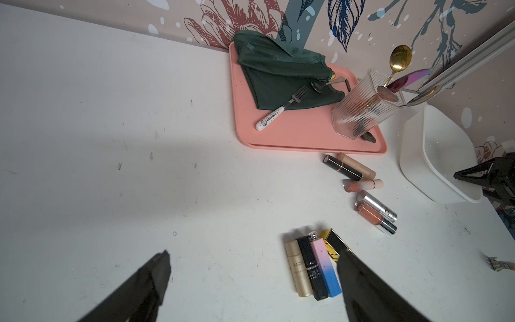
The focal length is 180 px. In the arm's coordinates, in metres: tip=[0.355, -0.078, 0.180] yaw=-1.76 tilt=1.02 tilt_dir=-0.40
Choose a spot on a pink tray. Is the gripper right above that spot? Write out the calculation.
Pink tray: pixel (301, 130)
Where the gripper would land: (212, 264)
Error right in the image ≈ 0.161 m
Error up in the image ≈ 0.233 m
Image right, in the arm's axes = (cos(yaw), sin(yaw)) = (cos(-1.76), sin(-1.76)) = (-0.188, -0.982)
Image up, in the arm's axes = (-sin(yaw), cos(yaw)) = (0.982, -0.188)
Move = error right · image right + error up · image up = 0.161 · (-0.188, -0.982) + 0.233 · (0.982, -0.188) = (0.199, -0.202) m
New position = tip + move = (0.355, -0.078) + (0.199, -0.202) = (0.554, -0.280) m
Length of the move = √(0.199² + (-0.202)²) = 0.284 m
Lined up (within 0.02 m)? 0.284 ≥ 0.02, so no
